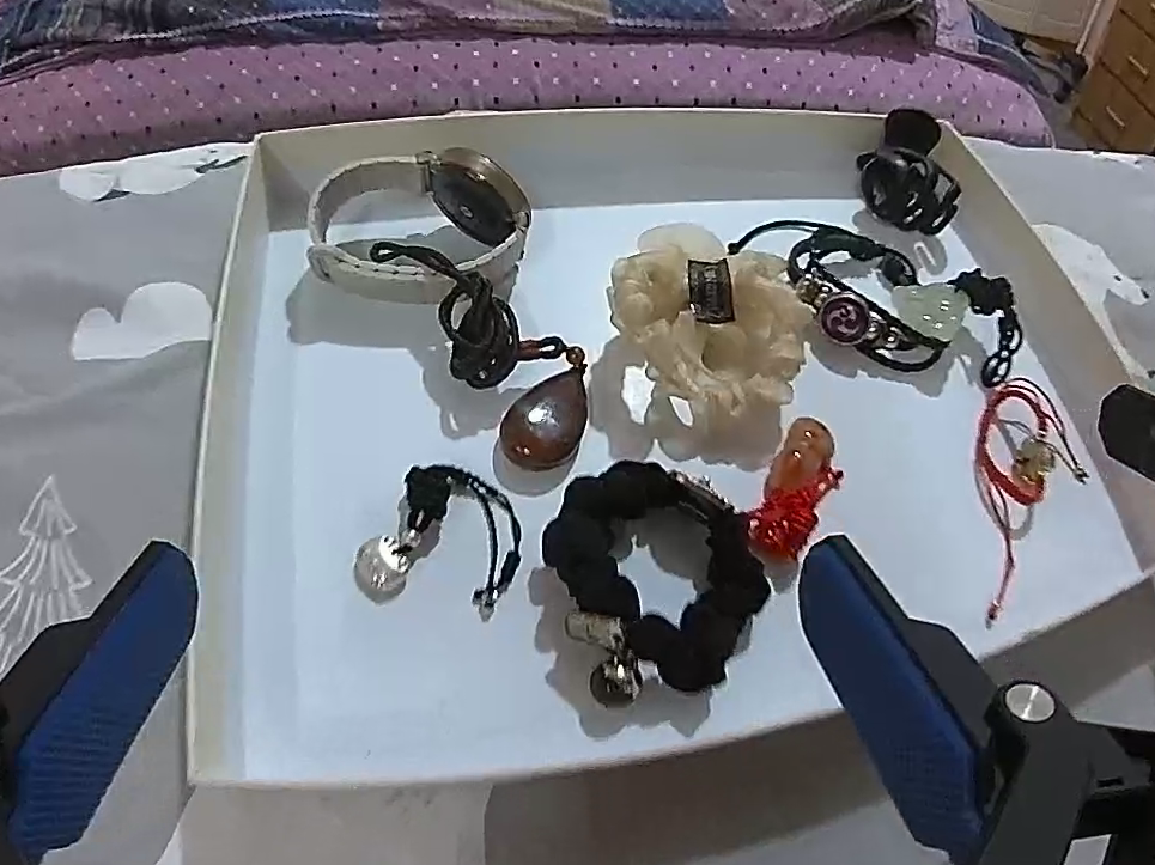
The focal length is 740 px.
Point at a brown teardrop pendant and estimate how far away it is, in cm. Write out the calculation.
Location: (542, 428)
Edges: (510, 461), (585, 387)
Size in the image = √((585 - 510)² + (461 - 387)²) = 105 px
Real size ≈ 3.4 cm
Depth = focal length × real size / size in the image = 740 × 3.4 / 105 = 24.0 cm
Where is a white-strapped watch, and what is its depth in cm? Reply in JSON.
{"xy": [469, 186], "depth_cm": 25.9}
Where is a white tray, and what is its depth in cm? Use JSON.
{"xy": [329, 391], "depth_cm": 24.2}
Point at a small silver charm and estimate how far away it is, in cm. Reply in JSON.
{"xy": [383, 564], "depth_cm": 19.9}
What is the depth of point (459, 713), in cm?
17.7
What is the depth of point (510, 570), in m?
0.20
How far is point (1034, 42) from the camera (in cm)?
219.0
